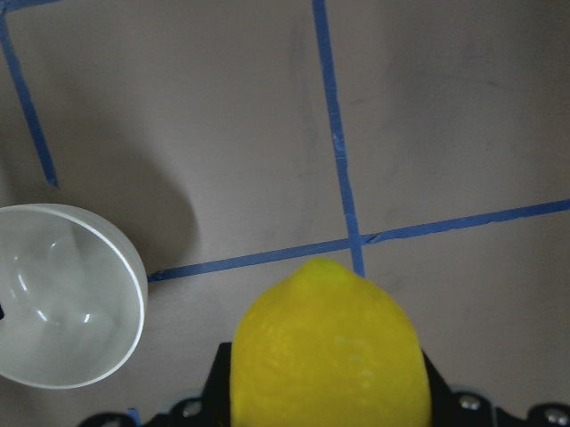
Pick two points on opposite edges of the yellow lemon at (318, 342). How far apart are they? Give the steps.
Physical size ≈ 5.8 cm
Edges: (233, 342), (418, 342)
Size in pixels = 418 - 233 = 185 px
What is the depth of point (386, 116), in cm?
33.9
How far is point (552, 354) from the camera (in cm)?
40.9
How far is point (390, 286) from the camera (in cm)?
38.4
